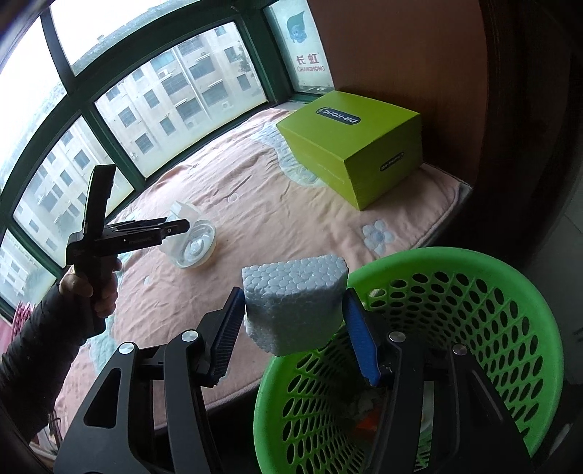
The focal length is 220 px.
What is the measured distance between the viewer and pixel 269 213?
34.9 cm

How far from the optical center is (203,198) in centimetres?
45.5

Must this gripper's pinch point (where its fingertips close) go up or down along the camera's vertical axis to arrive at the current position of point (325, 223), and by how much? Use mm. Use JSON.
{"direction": "up", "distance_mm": 52}

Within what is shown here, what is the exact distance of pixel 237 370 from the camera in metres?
0.207

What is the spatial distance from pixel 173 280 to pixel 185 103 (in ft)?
2.089

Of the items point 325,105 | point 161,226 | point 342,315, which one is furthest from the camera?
point 325,105

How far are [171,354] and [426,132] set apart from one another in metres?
0.373

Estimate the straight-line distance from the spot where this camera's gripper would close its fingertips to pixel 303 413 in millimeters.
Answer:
143

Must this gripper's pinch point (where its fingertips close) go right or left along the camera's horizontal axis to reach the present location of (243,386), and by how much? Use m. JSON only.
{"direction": "left", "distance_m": 0.053}

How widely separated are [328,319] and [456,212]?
24.7 cm

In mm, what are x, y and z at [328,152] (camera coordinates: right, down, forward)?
(41, -99, 252)

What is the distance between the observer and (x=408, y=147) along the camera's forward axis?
25.8cm

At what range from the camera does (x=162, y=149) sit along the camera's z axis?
0.669 m

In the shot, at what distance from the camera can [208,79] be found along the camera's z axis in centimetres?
61.1

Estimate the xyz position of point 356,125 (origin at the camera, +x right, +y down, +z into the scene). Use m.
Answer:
(0.082, -0.142, 0.259)

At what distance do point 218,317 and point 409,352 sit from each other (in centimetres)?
7.5

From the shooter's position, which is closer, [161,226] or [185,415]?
[185,415]

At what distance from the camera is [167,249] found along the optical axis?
1.054 feet

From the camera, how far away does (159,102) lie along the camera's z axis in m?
0.564

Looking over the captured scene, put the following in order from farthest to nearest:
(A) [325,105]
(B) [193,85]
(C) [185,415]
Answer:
(B) [193,85]
(A) [325,105]
(C) [185,415]

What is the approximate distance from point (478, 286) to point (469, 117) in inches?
7.99

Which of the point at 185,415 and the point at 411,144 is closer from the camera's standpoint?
the point at 185,415

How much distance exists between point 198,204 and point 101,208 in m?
0.272

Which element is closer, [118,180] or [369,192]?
[369,192]

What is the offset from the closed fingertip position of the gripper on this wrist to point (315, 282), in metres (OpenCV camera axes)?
(0.010, -0.013, -0.020)

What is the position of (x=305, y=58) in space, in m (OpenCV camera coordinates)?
(0.058, -0.805, 0.788)

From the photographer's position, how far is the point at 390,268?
7.21 inches
